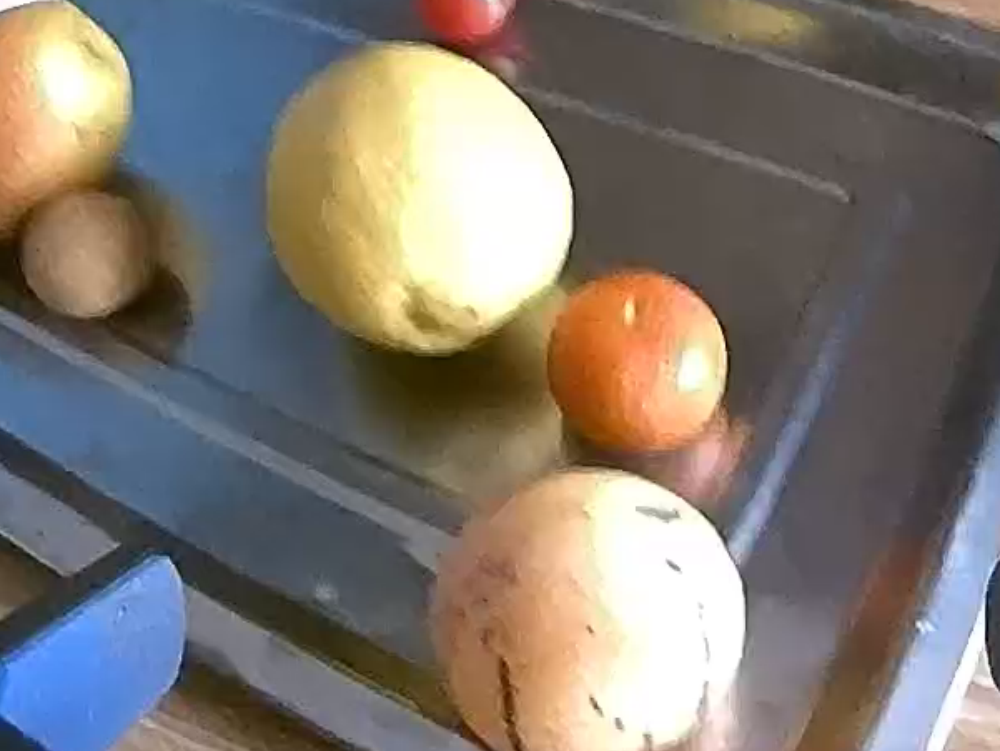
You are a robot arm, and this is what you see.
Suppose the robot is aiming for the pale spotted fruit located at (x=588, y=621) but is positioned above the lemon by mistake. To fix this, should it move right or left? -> right
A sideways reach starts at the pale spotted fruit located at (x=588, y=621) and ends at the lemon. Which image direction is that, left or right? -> left
